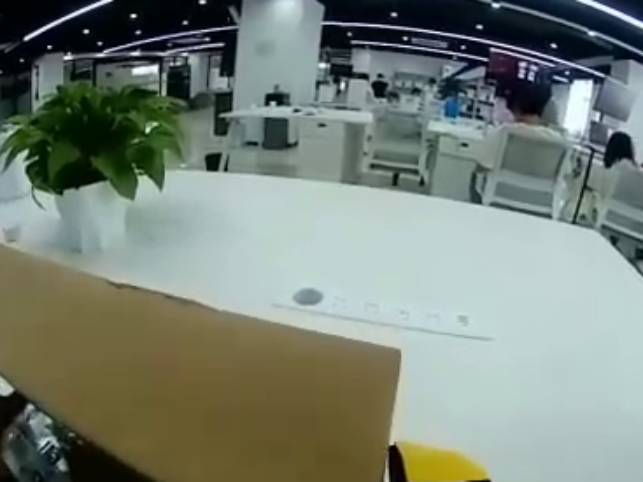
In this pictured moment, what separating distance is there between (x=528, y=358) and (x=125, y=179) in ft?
2.203

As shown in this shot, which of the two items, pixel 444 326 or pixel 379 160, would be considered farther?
pixel 379 160

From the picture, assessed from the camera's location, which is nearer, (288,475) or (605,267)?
(288,475)

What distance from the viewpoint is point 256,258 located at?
59.0 centimetres

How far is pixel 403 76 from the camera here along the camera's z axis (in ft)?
17.601

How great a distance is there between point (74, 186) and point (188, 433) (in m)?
0.617

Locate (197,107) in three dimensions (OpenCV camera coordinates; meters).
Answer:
(-1.924, -2.037, 5.159)

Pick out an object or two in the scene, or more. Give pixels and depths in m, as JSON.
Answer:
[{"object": "potted plant", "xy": [97, 156], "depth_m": 0.511}]

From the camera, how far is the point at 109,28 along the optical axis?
4.433 metres

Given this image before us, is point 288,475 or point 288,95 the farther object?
point 288,95

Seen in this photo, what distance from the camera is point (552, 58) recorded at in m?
4.815

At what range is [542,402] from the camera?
0.312 m

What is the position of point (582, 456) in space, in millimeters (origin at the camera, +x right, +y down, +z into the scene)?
(243, 202, 240)

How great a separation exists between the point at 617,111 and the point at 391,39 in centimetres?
397.6

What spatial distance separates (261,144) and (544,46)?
4.858 meters

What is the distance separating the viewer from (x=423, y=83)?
17.141ft

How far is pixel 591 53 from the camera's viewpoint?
4488 millimetres

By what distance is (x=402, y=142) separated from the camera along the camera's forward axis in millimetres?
2890
